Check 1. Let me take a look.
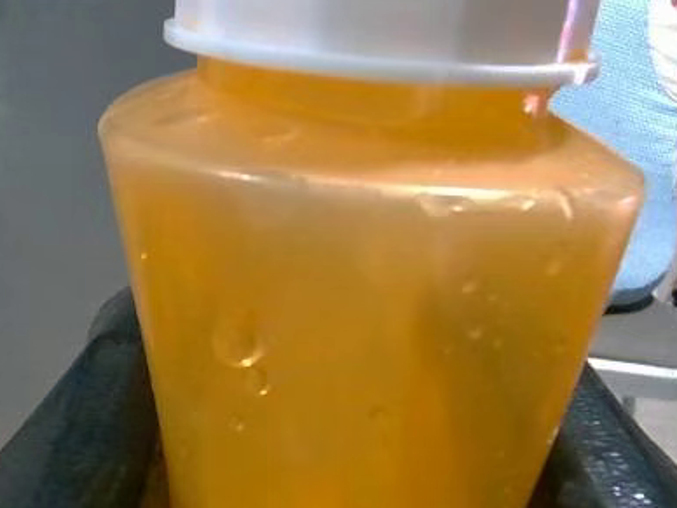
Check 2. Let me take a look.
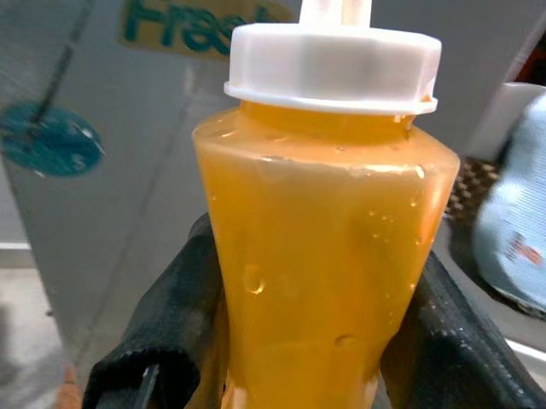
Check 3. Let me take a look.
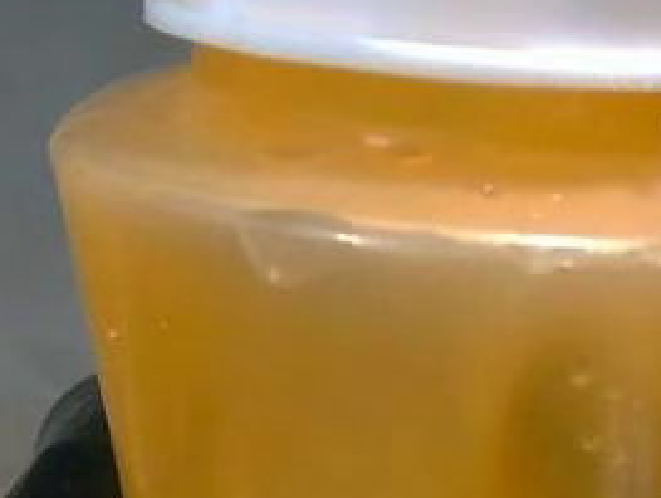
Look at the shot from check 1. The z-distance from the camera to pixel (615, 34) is 95.4 centimeters.
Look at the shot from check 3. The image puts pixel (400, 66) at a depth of 5.8 centimeters.
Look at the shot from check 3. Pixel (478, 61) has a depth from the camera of 5.8 centimeters.
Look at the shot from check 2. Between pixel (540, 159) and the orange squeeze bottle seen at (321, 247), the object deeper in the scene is pixel (540, 159).
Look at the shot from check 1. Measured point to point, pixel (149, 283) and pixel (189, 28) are 2.3 centimeters apart.
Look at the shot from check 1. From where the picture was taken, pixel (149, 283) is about 5.8 centimeters away.
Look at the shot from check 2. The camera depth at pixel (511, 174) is 66.3 centimeters.
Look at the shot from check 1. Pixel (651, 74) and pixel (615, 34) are 7.1 centimeters apart.
